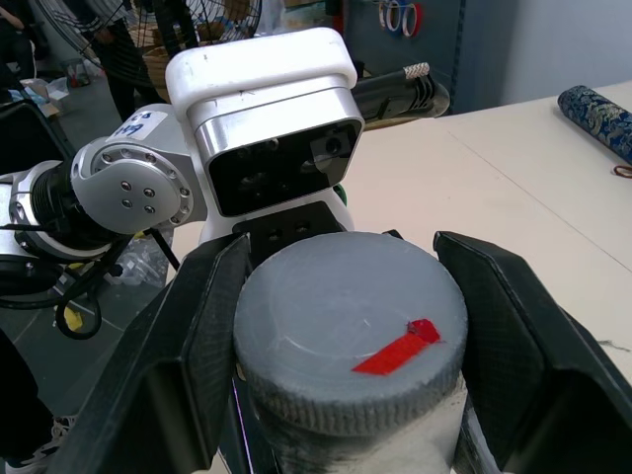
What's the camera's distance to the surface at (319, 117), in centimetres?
about 9.5 cm
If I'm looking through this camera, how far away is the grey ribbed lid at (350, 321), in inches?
about 2.9 in
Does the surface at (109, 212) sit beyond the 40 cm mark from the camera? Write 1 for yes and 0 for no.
0
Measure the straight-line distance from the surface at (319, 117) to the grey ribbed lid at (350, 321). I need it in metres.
about 0.050 m
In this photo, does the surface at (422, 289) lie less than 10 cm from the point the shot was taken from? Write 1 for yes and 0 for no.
1
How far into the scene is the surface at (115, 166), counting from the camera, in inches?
about 7.7 in
